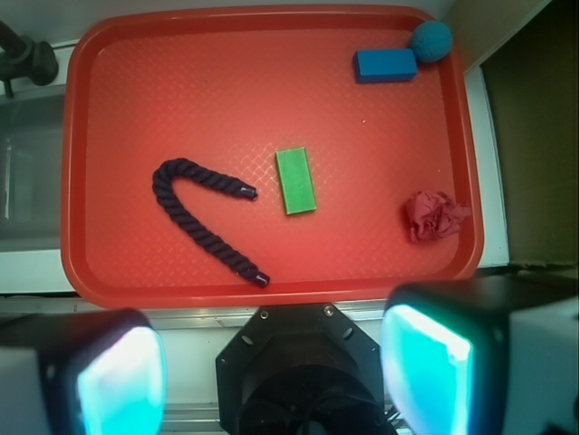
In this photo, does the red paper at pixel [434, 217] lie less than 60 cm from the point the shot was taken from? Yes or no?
yes
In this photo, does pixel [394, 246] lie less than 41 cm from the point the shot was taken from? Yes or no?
yes
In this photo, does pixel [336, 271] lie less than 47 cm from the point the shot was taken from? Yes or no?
yes
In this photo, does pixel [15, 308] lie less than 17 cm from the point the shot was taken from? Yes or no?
no
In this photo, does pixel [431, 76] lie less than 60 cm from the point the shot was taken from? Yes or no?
yes
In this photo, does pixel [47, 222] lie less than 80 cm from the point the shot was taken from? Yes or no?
yes
